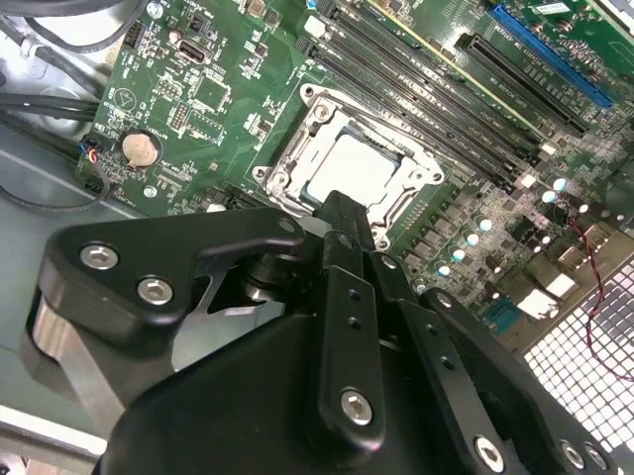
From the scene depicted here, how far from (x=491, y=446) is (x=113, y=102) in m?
0.24

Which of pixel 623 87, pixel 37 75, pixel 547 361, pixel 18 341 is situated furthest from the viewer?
pixel 547 361

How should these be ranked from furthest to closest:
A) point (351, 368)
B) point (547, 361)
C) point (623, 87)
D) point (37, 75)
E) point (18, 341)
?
point (547, 361) → point (37, 75) → point (623, 87) → point (18, 341) → point (351, 368)

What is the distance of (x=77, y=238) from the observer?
0.235ft

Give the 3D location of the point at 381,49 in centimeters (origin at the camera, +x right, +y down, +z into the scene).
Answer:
(3.6, -10.0, 21.0)

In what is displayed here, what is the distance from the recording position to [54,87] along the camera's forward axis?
0.764 ft

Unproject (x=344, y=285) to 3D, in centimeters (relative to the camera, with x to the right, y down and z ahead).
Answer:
(0.7, 1.2, 9.4)

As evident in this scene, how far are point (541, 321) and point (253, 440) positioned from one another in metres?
0.27

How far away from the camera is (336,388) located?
0.211 ft

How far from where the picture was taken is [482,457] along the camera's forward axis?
63mm

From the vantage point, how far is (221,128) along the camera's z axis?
230mm

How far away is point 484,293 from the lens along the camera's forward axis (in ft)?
0.95

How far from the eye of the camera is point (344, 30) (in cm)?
20.3

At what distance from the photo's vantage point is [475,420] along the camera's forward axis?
0.07 metres

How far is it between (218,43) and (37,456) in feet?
0.65

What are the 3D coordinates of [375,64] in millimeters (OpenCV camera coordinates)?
(33, -93, 213)

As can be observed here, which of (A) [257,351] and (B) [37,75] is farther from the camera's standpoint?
(B) [37,75]

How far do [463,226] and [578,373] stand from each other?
11.0cm

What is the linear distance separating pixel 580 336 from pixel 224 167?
0.24 meters

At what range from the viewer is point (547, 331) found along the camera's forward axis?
0.859 ft

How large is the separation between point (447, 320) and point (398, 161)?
0.14 metres

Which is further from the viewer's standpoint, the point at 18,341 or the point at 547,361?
the point at 547,361
